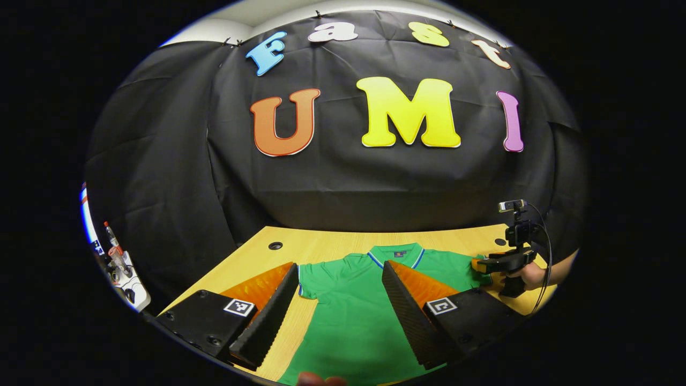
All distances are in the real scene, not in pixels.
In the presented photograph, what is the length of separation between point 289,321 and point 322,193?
0.461 m

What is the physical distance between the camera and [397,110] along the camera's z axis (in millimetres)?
460

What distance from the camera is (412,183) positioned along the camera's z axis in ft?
1.682

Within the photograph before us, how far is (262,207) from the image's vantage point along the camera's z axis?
677 millimetres

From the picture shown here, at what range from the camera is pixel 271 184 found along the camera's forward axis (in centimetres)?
63.1

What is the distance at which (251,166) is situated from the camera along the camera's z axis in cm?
63.0

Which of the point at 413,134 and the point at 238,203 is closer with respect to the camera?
the point at 413,134

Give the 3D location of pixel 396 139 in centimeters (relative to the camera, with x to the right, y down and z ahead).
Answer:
(17.1, -20.3, 49.4)

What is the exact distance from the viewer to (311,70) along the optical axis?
1.598 ft

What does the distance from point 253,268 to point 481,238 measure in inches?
28.84

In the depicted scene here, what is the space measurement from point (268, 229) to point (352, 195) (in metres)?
0.387

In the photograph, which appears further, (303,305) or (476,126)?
(476,126)

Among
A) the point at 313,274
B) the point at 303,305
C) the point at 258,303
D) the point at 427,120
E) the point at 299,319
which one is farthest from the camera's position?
the point at 427,120

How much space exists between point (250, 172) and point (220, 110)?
0.389 m

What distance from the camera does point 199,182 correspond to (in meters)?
0.547

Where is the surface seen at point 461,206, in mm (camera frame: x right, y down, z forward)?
(425, 39, 506)

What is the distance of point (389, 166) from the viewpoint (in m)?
0.519

